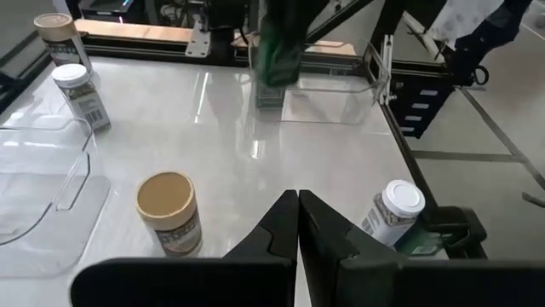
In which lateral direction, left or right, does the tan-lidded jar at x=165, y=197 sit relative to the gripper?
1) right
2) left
2
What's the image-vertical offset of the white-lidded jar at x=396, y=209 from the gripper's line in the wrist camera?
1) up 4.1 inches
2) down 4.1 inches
2
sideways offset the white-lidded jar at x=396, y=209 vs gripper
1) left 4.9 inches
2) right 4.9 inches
2
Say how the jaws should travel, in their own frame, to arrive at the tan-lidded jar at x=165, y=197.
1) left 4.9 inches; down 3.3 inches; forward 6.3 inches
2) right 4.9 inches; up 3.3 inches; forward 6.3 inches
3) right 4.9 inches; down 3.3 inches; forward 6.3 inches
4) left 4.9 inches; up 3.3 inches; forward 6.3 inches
1
